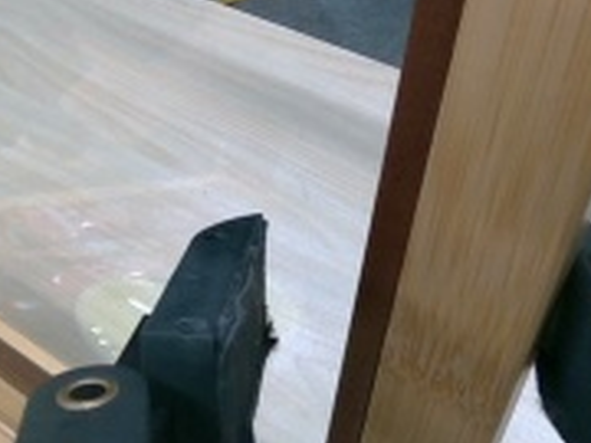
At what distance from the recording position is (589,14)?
6.1 cm

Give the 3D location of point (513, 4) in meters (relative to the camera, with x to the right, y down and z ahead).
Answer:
(0.020, -0.019, 0.063)

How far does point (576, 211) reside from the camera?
7.0 centimetres

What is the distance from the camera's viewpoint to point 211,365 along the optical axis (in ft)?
0.237

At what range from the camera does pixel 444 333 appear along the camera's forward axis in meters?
0.083

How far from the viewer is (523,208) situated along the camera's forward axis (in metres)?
0.071

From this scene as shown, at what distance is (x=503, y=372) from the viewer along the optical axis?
8.3cm

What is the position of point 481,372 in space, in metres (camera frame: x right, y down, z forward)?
(0.022, 0.018, 0.084)

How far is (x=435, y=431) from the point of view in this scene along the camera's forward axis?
0.298ft

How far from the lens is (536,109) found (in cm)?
6.6

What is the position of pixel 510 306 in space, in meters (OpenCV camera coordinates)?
(0.024, 0.009, 0.078)

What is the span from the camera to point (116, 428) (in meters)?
0.063
